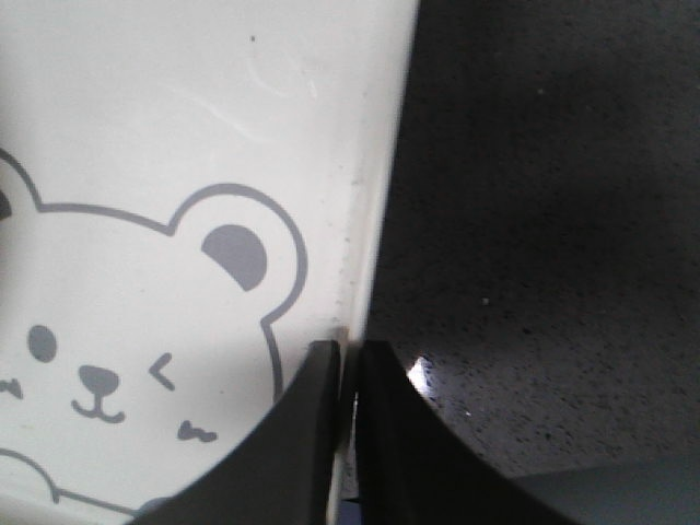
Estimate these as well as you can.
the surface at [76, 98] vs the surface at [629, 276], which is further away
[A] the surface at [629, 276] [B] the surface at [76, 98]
A
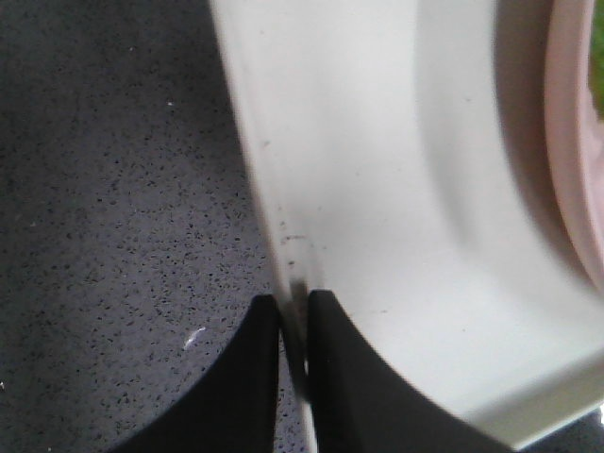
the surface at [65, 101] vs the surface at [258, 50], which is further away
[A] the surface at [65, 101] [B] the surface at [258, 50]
A
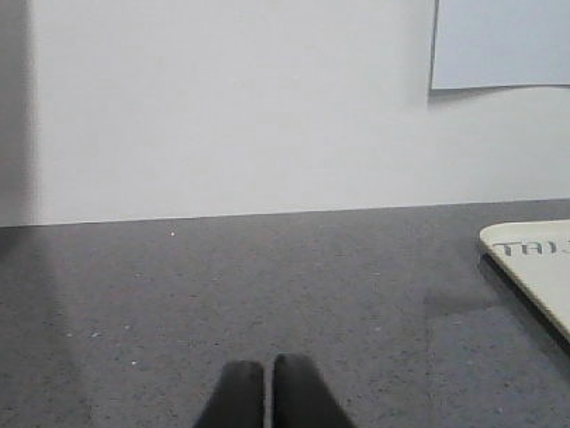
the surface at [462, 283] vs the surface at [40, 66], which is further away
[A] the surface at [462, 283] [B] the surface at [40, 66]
B
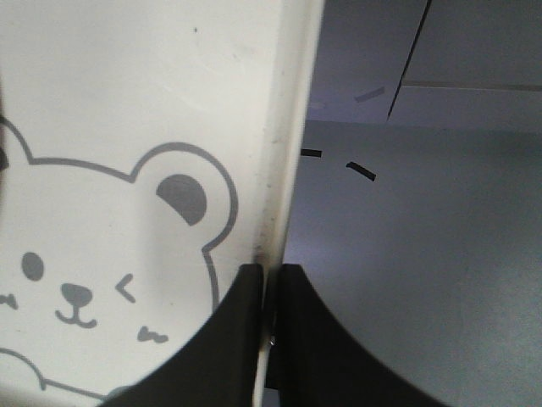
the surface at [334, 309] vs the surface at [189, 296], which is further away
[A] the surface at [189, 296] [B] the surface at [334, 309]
B
